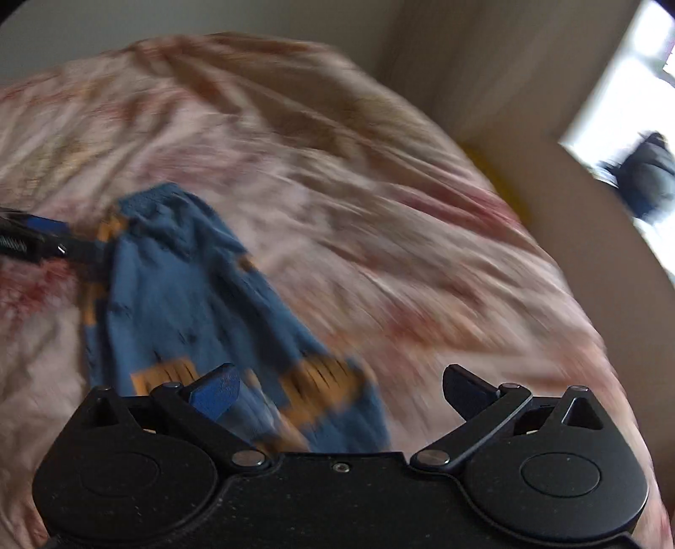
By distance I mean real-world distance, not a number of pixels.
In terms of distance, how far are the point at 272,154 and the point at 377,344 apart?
288 millimetres

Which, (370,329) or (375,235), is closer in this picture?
(370,329)

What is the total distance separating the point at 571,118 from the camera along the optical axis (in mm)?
1050

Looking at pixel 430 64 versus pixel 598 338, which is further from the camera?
pixel 430 64

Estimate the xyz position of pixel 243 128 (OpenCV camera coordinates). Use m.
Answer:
(-0.151, -0.244, 0.417)

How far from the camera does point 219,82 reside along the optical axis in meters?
0.462

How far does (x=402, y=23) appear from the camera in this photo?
1.500m

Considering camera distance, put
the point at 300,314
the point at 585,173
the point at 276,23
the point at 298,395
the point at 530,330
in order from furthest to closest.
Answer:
the point at 276,23, the point at 585,173, the point at 530,330, the point at 300,314, the point at 298,395

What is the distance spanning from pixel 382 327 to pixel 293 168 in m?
0.237

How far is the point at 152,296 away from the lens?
239 millimetres

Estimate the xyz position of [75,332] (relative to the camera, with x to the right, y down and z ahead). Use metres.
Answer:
(-0.233, 0.037, 0.199)

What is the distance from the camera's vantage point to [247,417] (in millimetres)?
208

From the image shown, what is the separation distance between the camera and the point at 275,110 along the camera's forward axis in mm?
446

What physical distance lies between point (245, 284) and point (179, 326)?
2.69 inches

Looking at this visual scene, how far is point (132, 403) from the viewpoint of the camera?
7.2 centimetres

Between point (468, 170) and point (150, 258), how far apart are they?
464mm

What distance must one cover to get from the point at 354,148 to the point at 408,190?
10.4cm

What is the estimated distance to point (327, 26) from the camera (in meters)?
1.449

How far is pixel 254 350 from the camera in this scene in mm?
244

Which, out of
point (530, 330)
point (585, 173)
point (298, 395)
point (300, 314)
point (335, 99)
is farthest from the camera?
point (585, 173)

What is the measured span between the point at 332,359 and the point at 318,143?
0.319 metres

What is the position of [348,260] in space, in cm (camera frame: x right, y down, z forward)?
(0.5, -3.1, 33.2)

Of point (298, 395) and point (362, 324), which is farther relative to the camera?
point (362, 324)
